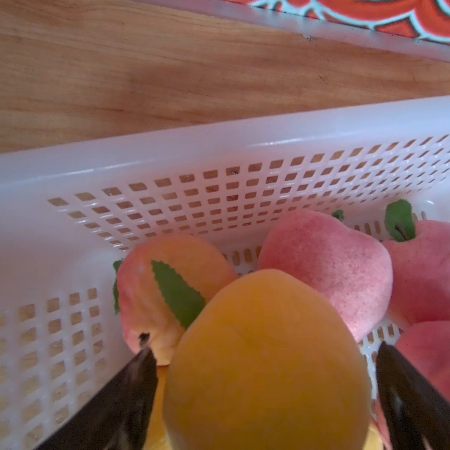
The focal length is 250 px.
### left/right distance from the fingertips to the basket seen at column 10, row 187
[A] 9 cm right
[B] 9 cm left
B

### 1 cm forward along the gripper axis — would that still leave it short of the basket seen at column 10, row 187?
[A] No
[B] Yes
B

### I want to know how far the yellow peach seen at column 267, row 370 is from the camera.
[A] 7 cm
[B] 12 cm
A

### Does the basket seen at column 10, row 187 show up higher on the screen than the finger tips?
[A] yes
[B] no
A

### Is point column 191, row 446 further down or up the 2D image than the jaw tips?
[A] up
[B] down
B

